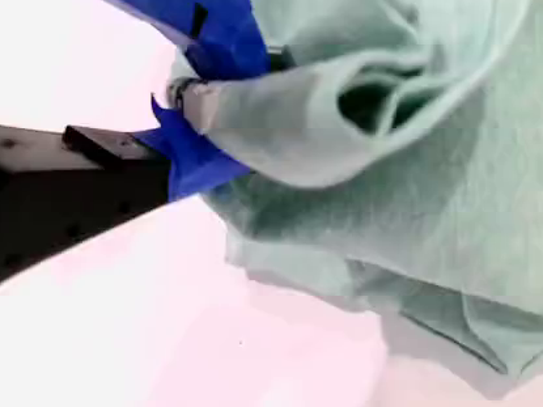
Prompt: What is the distance between the camera and the spot at (397, 372)? Reply in plain English.
Response: The spot at (397, 372) sits about 15.6 centimetres away.

Prompt: i need the depth for the spot at (63, 310)
Reply in plain English.
Response: 25.4 centimetres, roughly.

Prompt: Is the distance from the camera to the spot at (85, 284) greater than the distance to the spot at (62, 104)? Answer yes or no.
Response: No

Prompt: what is distance of the spot at (110, 372) to the camera
Reply in plain English.
Response: Close to 22.9 centimetres.

Prompt: what is distance of the spot at (117, 255) to the camera
Reply in plain English.
Response: Somewhere near 24.4 centimetres.

Prompt: how far apart the spot at (85, 284) and the spot at (110, 372)
Reply in plain English.
Response: The distance is about 4.5 centimetres.

